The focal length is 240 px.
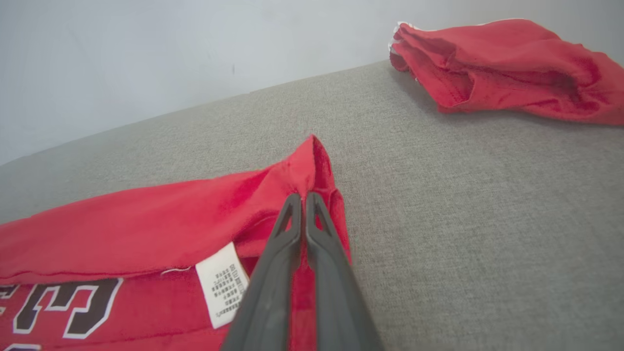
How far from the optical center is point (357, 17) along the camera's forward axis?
41.8cm

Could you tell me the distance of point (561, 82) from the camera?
158 mm

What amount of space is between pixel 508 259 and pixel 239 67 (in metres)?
0.52

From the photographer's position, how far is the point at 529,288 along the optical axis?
105 millimetres

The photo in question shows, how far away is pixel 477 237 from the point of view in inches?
4.87

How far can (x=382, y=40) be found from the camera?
0.44m

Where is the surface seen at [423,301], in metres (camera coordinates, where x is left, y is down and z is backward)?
(-0.051, 0.050, -0.111)

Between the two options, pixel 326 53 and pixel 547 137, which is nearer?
pixel 547 137

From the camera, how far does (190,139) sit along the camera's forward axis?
264mm

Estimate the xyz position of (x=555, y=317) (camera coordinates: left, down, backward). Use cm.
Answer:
(-10.2, 5.3, -9.6)

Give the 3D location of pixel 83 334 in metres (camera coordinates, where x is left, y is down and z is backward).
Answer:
(0.131, 0.081, -0.129)

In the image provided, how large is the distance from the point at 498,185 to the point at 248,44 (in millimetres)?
471

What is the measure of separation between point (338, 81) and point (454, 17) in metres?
0.30

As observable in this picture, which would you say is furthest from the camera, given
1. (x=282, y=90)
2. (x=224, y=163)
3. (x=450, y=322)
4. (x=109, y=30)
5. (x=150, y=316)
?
(x=109, y=30)

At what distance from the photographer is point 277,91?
31.8 cm

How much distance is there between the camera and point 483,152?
0.526 ft

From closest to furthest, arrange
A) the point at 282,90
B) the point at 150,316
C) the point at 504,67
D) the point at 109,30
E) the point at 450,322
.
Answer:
the point at 450,322
the point at 150,316
the point at 504,67
the point at 282,90
the point at 109,30

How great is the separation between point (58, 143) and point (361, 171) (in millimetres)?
801

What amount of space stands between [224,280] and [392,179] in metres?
0.12

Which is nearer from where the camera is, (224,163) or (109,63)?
(224,163)

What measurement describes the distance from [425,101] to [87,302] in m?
0.29

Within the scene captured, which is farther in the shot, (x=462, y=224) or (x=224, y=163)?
(x=224, y=163)

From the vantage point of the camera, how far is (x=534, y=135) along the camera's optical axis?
0.16 m
